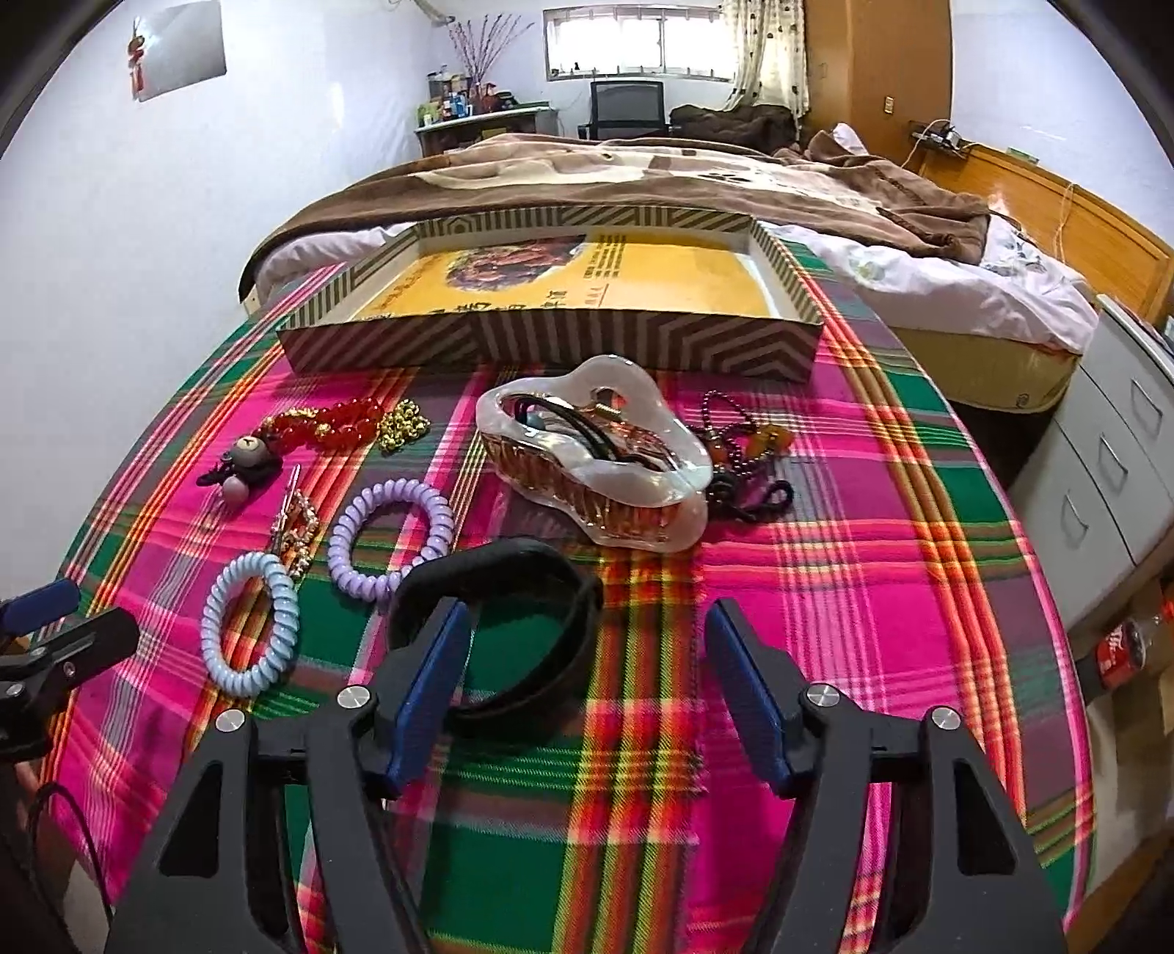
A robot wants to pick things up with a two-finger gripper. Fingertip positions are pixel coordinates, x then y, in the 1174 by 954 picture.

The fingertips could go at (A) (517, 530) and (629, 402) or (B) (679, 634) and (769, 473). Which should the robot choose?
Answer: A

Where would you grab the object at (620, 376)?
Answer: [[530, 542], [723, 482]]

